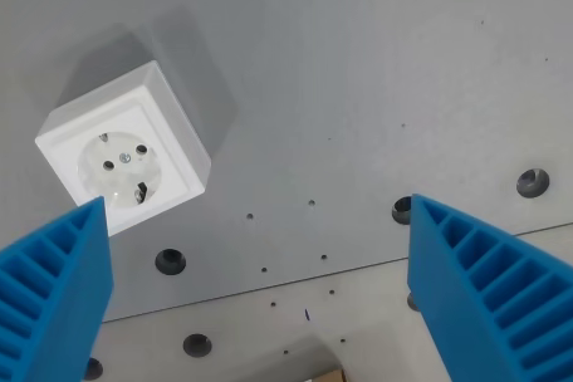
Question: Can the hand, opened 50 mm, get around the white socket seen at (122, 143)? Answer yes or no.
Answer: no

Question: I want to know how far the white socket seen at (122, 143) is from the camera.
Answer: 37.5 cm

